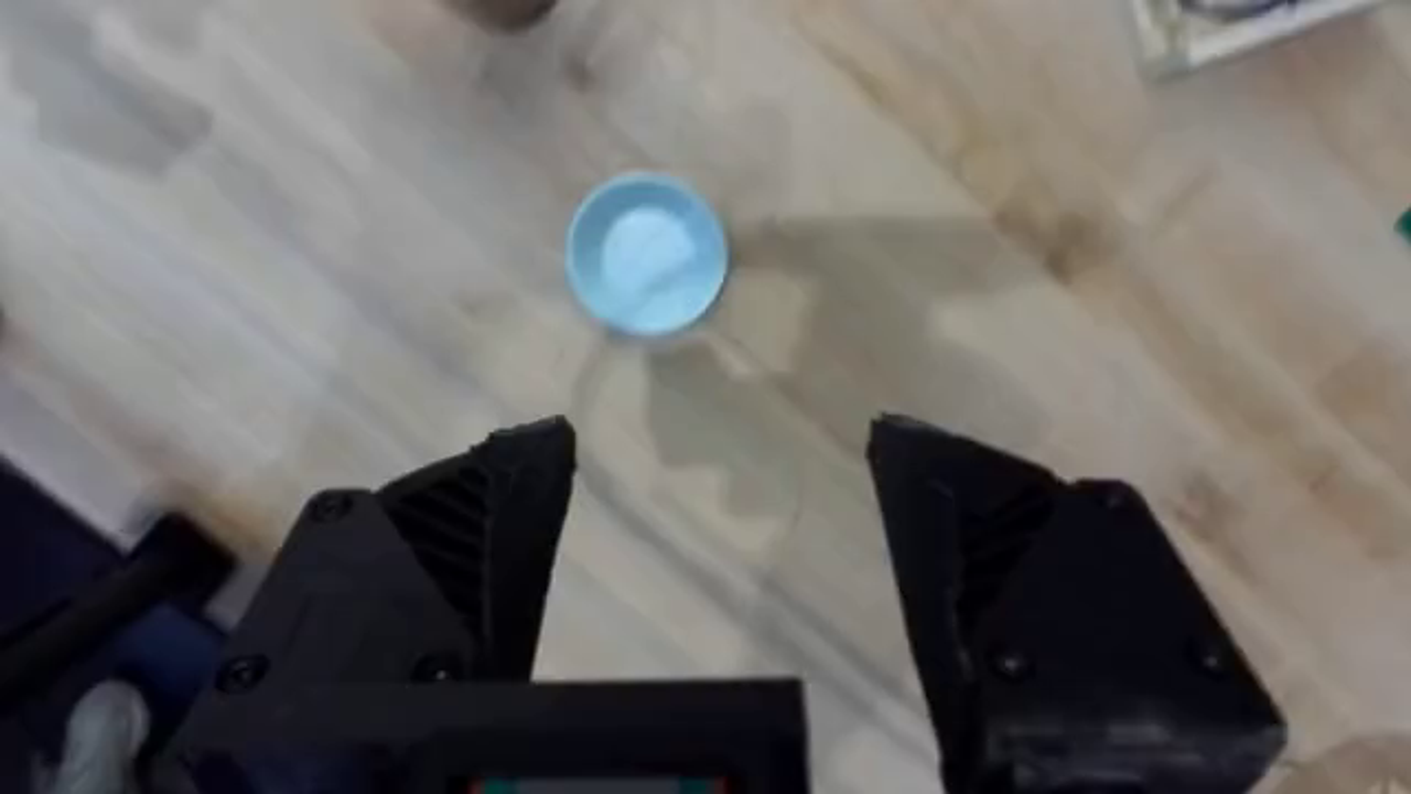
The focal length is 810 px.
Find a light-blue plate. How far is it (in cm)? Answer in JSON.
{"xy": [649, 250], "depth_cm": 39.5}
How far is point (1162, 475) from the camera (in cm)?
41.8
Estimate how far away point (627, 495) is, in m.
0.43
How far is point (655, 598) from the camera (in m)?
0.44
